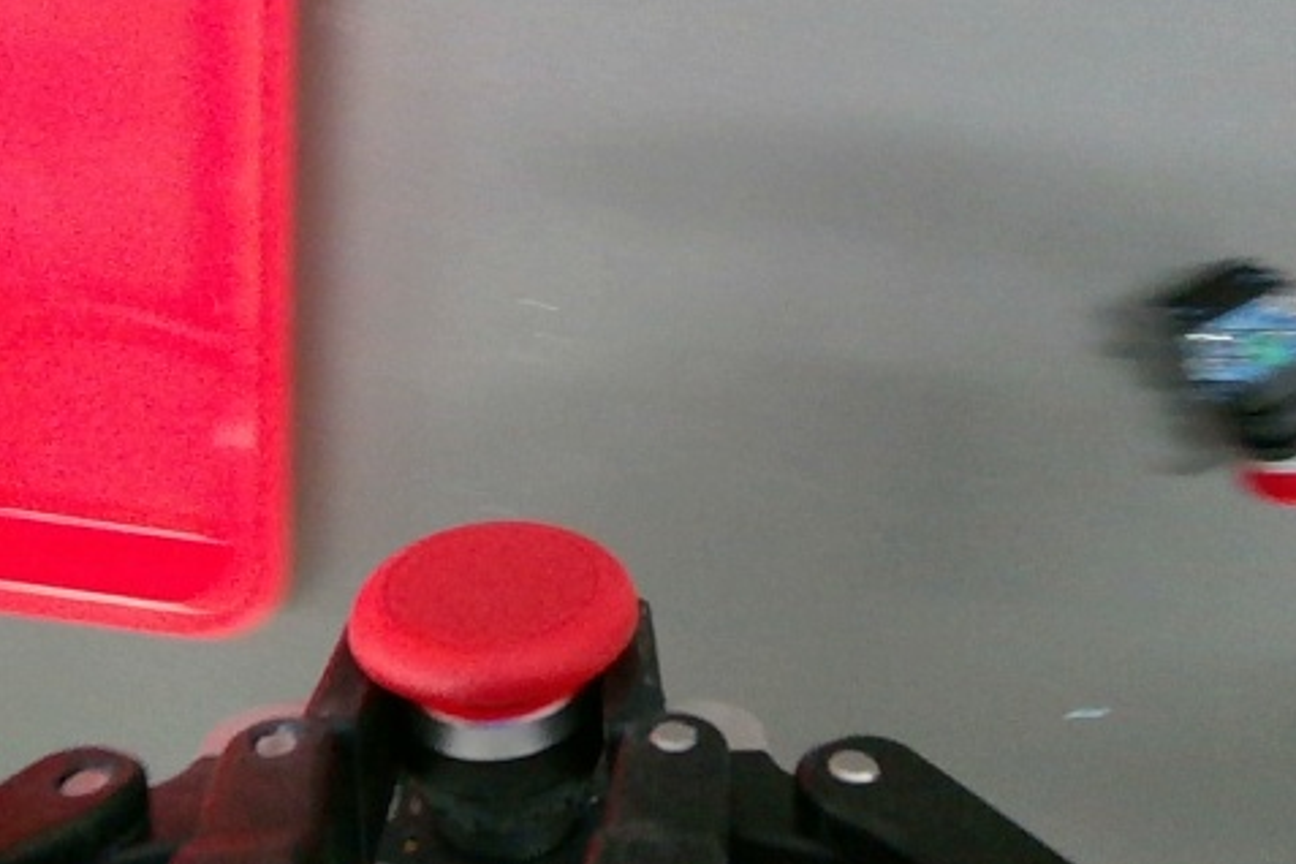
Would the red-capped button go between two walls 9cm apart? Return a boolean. true
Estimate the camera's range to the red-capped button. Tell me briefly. Looks like 13.4cm.
